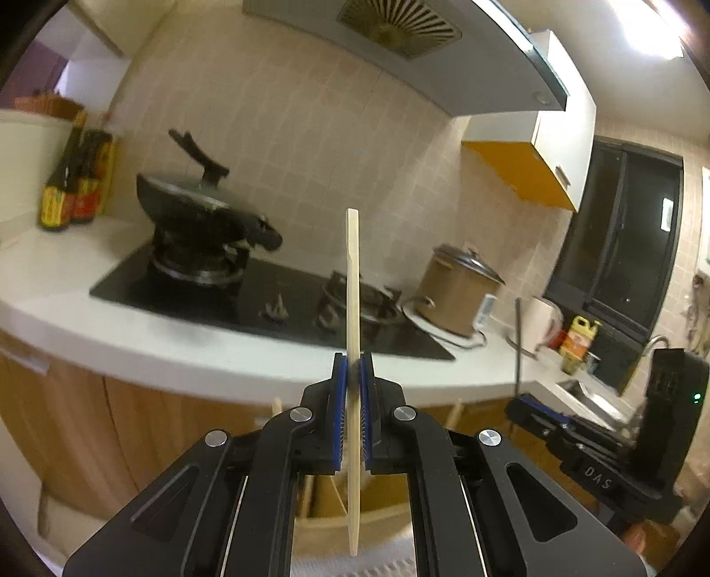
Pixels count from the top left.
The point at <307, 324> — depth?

~48.1 centimetres.

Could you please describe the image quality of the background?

Slightly blurry, with wide-angle distortion

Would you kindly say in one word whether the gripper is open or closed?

Closed

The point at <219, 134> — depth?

~63.2 centimetres.

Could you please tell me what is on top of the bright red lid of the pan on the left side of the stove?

The lid of that pan is actually dark rather than bright red, and it has a black handle on top.

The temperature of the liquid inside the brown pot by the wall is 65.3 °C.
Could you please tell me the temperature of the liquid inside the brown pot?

The liquid inside the brown pot is at 65.3 °C.

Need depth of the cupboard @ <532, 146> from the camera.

~66.5 centimetres.

